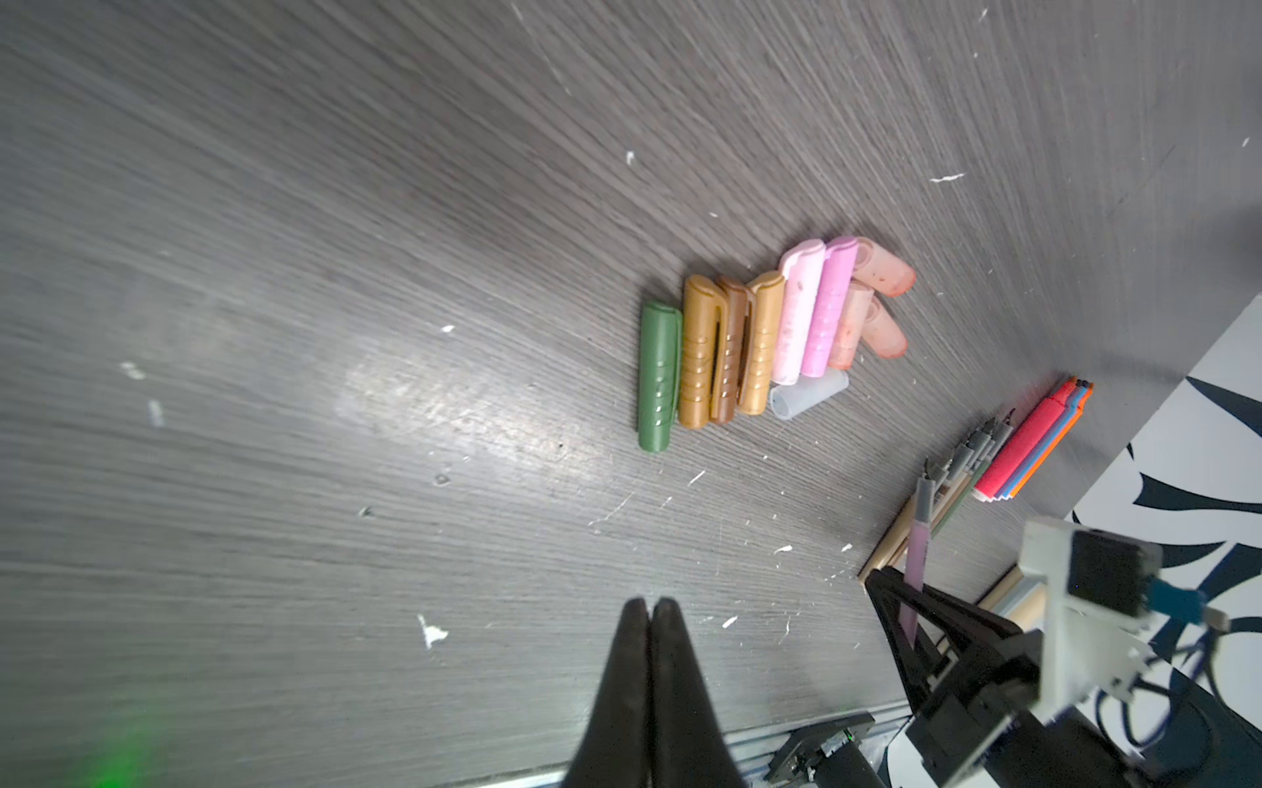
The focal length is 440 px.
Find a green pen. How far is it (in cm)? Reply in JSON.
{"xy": [659, 318], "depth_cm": 15.2}
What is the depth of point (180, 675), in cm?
14.2
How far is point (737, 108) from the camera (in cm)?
14.4
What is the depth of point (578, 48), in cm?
11.7
